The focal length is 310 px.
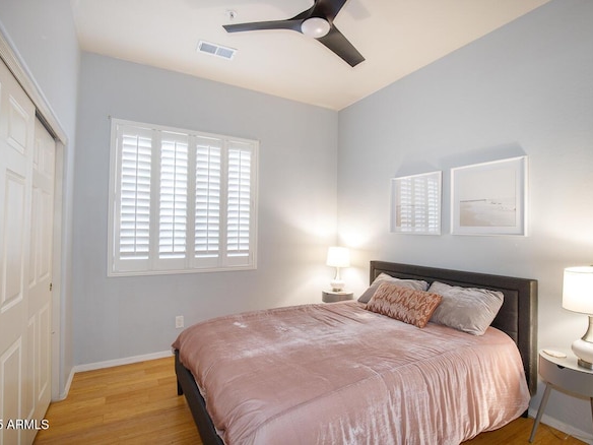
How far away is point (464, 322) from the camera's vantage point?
2378 mm

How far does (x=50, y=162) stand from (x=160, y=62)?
1667mm

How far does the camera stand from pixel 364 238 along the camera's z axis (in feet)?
13.6

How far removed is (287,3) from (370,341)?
2618 mm

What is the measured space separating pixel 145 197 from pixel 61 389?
1.84 m

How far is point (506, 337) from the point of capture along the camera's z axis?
2.36 meters

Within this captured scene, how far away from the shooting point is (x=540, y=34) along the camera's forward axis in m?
2.47

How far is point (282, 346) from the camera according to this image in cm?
204

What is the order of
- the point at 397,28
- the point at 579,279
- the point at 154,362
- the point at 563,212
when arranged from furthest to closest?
the point at 154,362
the point at 397,28
the point at 563,212
the point at 579,279

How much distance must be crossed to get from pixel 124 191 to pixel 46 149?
105cm

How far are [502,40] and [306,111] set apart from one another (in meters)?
2.39

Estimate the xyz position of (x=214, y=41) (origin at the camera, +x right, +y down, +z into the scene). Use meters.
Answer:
(-0.77, -1.72, 2.98)

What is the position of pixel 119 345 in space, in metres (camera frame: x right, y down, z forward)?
(-1.85, 1.29, 3.29)

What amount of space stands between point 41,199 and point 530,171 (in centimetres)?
365

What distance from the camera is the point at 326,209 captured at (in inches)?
180

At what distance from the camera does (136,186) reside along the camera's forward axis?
131 inches

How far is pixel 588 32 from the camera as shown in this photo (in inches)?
87.4

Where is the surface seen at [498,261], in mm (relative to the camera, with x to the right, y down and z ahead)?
(1728, 335, 2683)

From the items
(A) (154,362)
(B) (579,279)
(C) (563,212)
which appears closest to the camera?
(B) (579,279)

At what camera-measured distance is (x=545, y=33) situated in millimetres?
2438

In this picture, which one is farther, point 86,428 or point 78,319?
point 78,319

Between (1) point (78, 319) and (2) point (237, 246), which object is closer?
(1) point (78, 319)

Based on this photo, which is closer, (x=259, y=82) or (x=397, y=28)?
(x=397, y=28)
